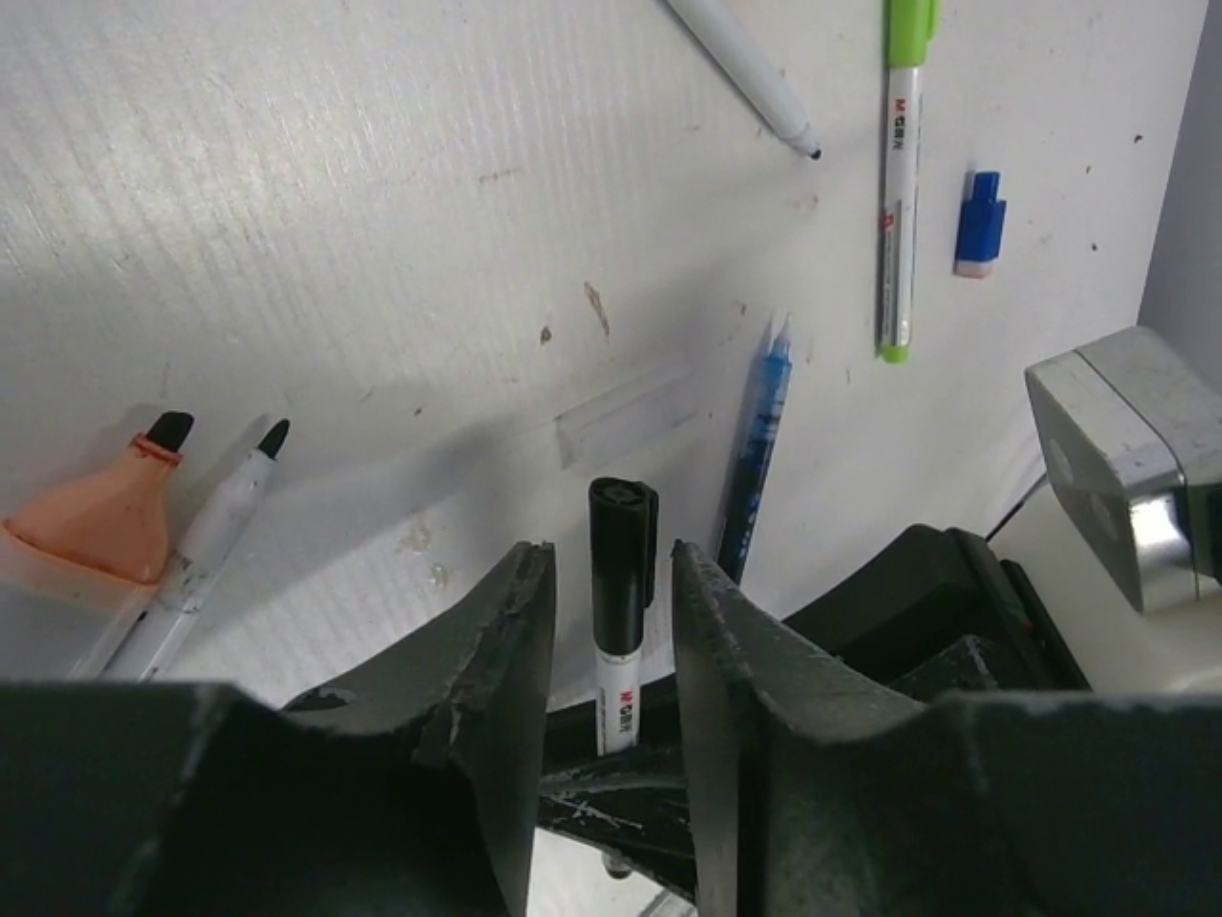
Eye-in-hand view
Of the two upright gridlines in a rule-of-thirds overlay, which one, left or right, is closer to the green pen at 902,134?
A) left B) right
Answer: B)
With the origin at the black cap at 621,505 and x increasing to the left in the image, is the white pen at 197,558's x coordinate positive or negative?
A) positive B) negative
Answer: A)
From the viewpoint of someone looking back toward the camera, is the green pen at 902,134 left of the black cap at 621,505?
A) yes B) no
Answer: A)
A laser rangefinder at the camera fires one pulse that strikes both the green pen at 902,134 and the white pen at 197,558. Does the reflection off the green pen at 902,134 come back later?
A) yes B) no
Answer: A)
Which of the two gets the larger horizontal pixel coordinate, the blue cap at 982,214 or the white pen at 197,558?
A) the blue cap B) the white pen
Answer: A)
Stretching a string straight from the camera to each, which of the white pen at 197,558 or the green pen at 902,134 needs more string?
A) the green pen B) the white pen
Answer: A)
